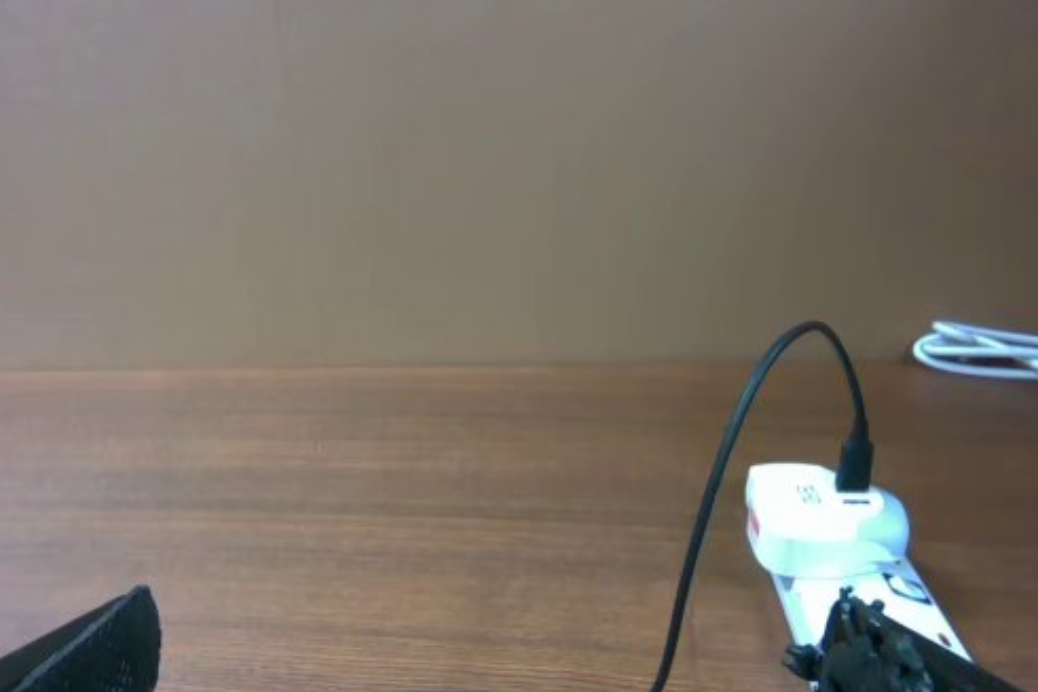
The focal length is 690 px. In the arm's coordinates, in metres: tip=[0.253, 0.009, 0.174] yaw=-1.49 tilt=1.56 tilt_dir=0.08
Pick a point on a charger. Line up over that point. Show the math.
Charger: at (800, 525)
Going straight down, the gripper lands: below the picture
Error right in the picture ≈ 0.139 m
Error up in the picture ≈ 0.194 m
Picture right, in the arm's axes = (cos(yaw), sin(yaw)) = (cos(-1.49), sin(-1.49)) = (0.081, -0.997)
Picture up, in the arm's axes = (-sin(yaw), cos(yaw)) = (0.997, 0.081)
Move = error right × picture right + error up × picture up = 0.139 × (0.081, -0.997) + 0.194 × (0.997, 0.081) = (0.205, -0.123) m
Target = tip + move = (0.253, 0.009) + (0.205, -0.123) = (0.458, -0.114) m
Distance to move = √(0.205² + (-0.123)²) = 0.239 m
Lined up before the move (within 0.02 m)? 0.239 ≥ 0.02, so no
